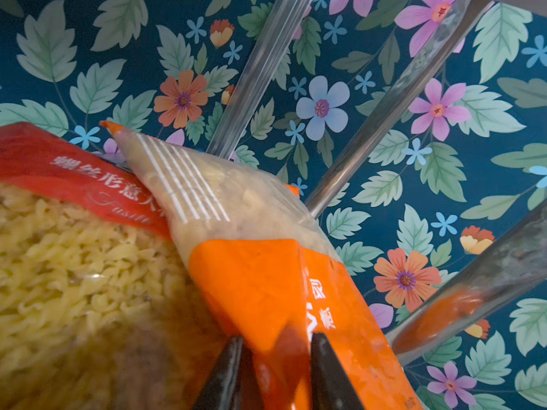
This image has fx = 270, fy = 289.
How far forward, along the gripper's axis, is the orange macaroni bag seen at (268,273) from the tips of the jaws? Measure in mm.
about 25 mm
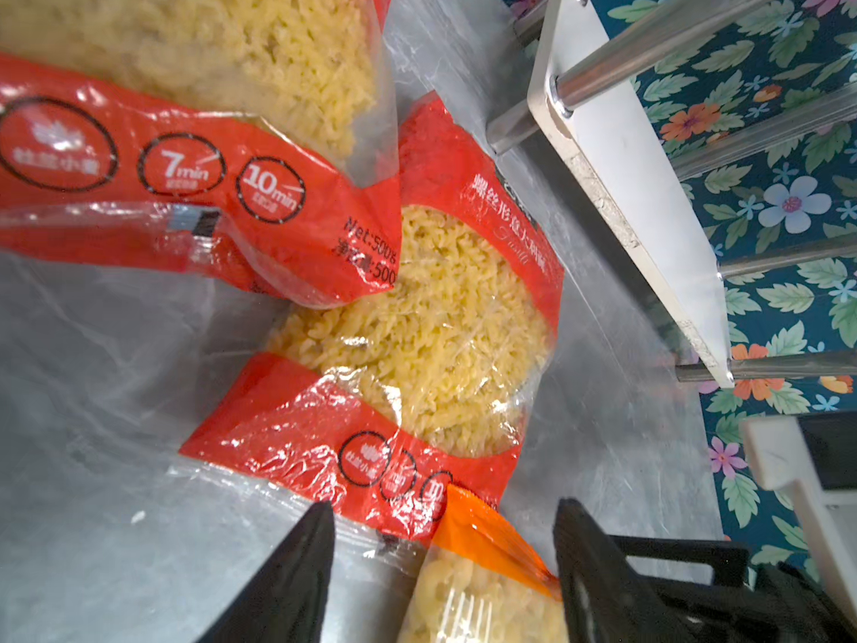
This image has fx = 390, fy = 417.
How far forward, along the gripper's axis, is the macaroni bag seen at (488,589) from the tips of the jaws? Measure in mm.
about 47 mm
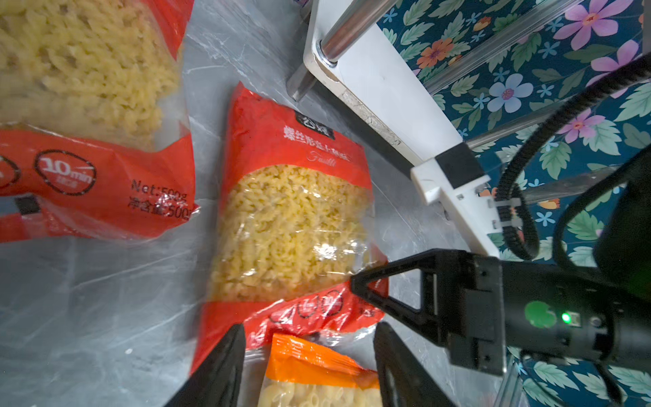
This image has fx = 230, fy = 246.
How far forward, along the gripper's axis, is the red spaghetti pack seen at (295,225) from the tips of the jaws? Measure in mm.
about 99 mm
